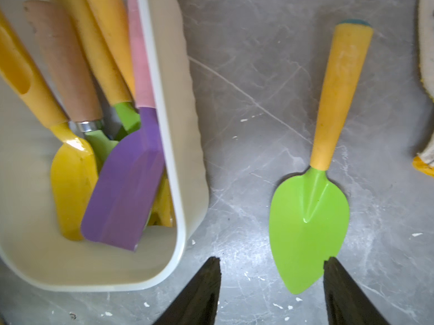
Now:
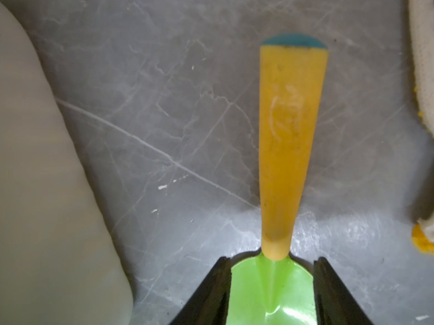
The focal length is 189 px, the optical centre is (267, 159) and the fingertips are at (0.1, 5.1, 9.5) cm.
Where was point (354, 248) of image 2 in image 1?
[372, 175]
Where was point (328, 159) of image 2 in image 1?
[359, 109]
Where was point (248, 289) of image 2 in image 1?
[293, 200]
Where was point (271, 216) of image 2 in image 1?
[324, 133]
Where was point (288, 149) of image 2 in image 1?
[344, 84]
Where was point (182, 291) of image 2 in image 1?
[242, 201]
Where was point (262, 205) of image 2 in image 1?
[318, 126]
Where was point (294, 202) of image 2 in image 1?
[341, 124]
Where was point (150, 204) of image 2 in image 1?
[232, 132]
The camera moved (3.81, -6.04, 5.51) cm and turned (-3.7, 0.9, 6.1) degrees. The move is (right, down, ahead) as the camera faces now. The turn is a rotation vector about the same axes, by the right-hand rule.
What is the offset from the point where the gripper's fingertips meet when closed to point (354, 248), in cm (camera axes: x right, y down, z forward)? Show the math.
In image 1: (372, 175)
Lens distortion: small
With the camera's turn undone = (372, 175) rotated by (3.7, -0.9, -6.1) degrees = (368, 152)
Shift in y = 152 - 248 = -96 px
Pixels from centre = 152 - 159 = -7 px
Depth = (focal length × move down - pixels from centre × move ahead) / shift = (189 × (-6.04) - (-7) × 5.51) / (-96) = (-1141.56 - (-38.57)) / (-96) = -1102.99 / (-96) = 11.5 cm
Right of the camera ≈ 5.3 cm
Down from the camera ≈ 5.0 cm
Offset = (right, down, depth) - fingertips = (5.3, 5.0, 11.5) - (0.1, 5.1, 9.5) = (5.2, -0.1, 2.0) cm
Would closing now pinch that exact spot? no
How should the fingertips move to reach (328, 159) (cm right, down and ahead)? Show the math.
In image 1: (359, 109)
Lens distortion: small
With the camera's turn undone = (359, 109) rotated by (3.7, -0.9, -6.1) degrees = (351, 87)
Shift in y = 87 - 159 = -72 px
Pixels from centre = 87 - 159 = -72 px
Depth = (focal length × move down - pixels from centre × move ahead) / shift = (189 × (-6.04) - (-72) × 5.51) / (-72) = (-1141.56 - (-396.72)) / (-72) = -744.84 / (-72) = 10.3 cm
Right of the camera = (x - centre x) × depth / focal length = (328 - 267) × 10.3 / 189 = 3.3 cm
Down from the camera = (y - centre y) × depth / focal length = (159 - 159) × 10.3 / 189 = 0.0 cm
Offset = (right, down, depth) - fingertips = (3.3, 0.0, 10.3) - (0.1, 5.1, 9.5) = (3.2, -5.1, 0.8) cm
Would closing now pinch that exact spot? no
